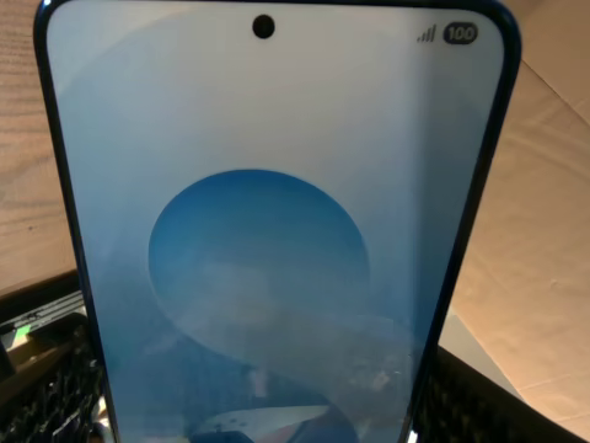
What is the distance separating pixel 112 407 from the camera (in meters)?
0.090

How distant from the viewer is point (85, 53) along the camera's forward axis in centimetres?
5.9

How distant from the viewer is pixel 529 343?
852 millimetres

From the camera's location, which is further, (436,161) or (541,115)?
(541,115)

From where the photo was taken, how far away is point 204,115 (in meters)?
0.064

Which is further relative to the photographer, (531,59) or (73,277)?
(531,59)

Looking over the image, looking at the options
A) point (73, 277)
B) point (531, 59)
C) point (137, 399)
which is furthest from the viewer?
point (531, 59)

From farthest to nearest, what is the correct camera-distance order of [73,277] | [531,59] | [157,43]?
[531,59], [73,277], [157,43]

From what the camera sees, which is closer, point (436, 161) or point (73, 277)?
point (436, 161)

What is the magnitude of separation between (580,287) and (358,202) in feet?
2.868

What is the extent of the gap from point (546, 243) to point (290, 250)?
33.55 inches

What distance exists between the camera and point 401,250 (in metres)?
0.074

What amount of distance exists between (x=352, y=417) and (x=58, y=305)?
0.362 m

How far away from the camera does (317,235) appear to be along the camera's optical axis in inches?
2.88

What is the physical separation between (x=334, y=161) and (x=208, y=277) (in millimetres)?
32

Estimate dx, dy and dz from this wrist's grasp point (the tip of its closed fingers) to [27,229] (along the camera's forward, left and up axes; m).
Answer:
(0.168, 0.178, 0.028)

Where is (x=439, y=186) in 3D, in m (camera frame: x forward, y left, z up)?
(0.069, -0.024, 0.006)

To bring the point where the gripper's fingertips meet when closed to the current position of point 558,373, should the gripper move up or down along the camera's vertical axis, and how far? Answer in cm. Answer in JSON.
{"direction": "down", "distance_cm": 26.6}

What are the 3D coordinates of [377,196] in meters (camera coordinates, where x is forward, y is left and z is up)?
(0.070, -0.014, 0.004)

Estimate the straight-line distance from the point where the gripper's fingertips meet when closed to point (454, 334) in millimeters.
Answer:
952

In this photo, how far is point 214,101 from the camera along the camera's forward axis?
63mm

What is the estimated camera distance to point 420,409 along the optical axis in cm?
9.2

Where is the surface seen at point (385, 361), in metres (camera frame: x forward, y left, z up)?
(0.084, -0.018, -0.029)

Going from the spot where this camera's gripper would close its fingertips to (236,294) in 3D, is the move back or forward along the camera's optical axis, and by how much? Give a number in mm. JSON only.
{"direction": "back", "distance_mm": 17}

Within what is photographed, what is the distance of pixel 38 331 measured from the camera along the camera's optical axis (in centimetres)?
35.0
